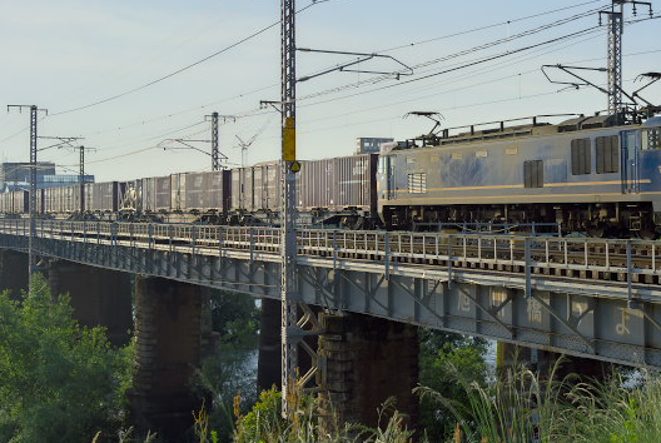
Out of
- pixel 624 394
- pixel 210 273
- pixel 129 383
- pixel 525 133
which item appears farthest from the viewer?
pixel 129 383

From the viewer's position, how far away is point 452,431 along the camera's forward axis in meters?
34.2

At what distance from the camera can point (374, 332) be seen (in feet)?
91.2

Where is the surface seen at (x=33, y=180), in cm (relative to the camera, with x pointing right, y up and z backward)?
(-2052, 281, -6233)

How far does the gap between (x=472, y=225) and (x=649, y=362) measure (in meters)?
13.9

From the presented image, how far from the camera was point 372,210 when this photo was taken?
37.2 m

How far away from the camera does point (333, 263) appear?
84.0 ft

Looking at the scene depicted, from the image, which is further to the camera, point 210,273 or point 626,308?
point 210,273

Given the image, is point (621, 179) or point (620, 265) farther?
point (621, 179)

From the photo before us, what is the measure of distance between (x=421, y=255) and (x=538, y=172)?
22.2ft

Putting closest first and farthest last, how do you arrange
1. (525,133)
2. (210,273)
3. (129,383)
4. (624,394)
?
(624,394), (525,133), (210,273), (129,383)

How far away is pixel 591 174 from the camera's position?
24.9 metres

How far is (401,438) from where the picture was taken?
7.34 meters

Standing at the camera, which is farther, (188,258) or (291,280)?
(188,258)

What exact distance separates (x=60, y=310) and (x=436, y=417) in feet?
91.3

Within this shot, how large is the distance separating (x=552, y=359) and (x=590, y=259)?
14445mm

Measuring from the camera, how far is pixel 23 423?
142 ft

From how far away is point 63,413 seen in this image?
42.4 meters

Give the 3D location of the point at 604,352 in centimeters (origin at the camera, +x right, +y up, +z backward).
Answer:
(533, -255, -1722)

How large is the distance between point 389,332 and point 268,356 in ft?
82.8

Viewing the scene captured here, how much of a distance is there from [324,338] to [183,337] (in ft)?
76.5

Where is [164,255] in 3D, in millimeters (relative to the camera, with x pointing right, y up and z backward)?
(-7937, -1651, -42999)

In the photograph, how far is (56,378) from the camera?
147 feet
